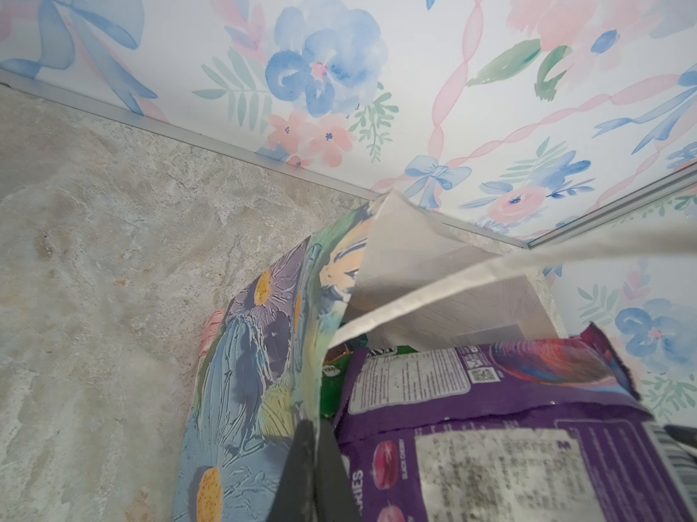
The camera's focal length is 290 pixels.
distance the surface at (503, 136) to the surface at (440, 78): 18.8 centimetres
straight-line distance the surface at (132, 224) to the surface at (212, 130): 18.8 centimetres
range to the surface at (503, 136): 54.7 centimetres
the surface at (132, 224) z-depth: 30.2 centimetres
